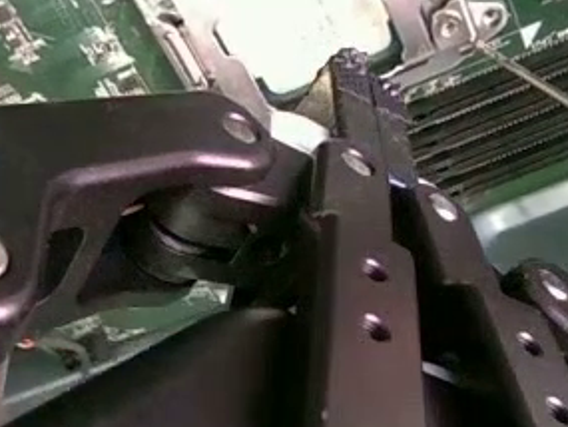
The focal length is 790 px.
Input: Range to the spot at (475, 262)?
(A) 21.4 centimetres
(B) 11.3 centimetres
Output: (B) 11.3 centimetres
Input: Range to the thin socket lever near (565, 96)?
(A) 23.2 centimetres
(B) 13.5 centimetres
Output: (A) 23.2 centimetres
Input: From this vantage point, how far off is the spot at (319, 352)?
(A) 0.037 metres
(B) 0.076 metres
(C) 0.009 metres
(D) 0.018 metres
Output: (B) 0.076 metres
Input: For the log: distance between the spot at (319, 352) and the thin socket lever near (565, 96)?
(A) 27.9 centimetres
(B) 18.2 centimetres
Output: (B) 18.2 centimetres
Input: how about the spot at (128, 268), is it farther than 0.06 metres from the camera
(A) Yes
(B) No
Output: (A) Yes
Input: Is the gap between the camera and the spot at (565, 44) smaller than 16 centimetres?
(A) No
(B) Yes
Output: (A) No
